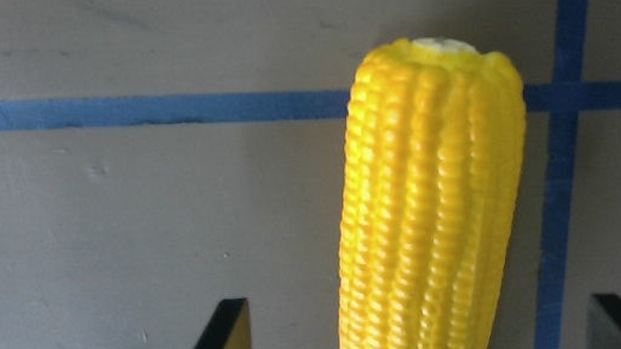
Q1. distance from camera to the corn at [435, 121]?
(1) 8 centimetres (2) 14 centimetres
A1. 2

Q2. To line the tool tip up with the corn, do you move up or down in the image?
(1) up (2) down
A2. 1

